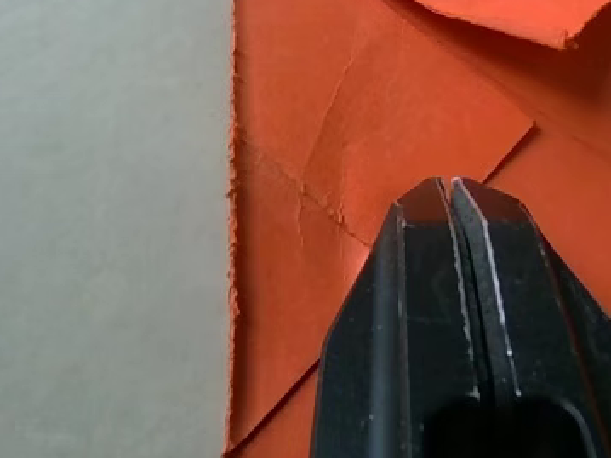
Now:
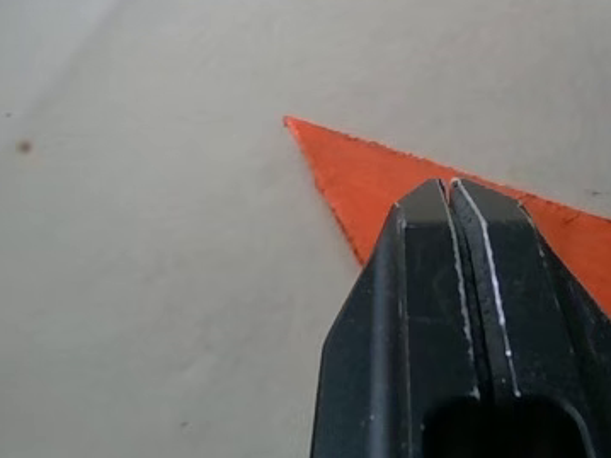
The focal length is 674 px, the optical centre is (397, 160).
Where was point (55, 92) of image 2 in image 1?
out of view
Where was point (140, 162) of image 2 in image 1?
out of view
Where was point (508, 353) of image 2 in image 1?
on the gripper
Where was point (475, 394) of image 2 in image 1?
on the gripper
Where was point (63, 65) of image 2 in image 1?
out of view
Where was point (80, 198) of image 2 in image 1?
out of view
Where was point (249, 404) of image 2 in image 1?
out of view
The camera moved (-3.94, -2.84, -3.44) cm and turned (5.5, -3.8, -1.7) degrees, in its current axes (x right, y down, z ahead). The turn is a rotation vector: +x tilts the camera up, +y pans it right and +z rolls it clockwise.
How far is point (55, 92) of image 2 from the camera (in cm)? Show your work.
Match in image 1: out of view, so can't triangulate
Estimated depth ≈ 17.2 cm
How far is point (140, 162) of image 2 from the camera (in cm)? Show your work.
Match in image 1: out of view, so can't triangulate
Estimated depth ≈ 16.2 cm
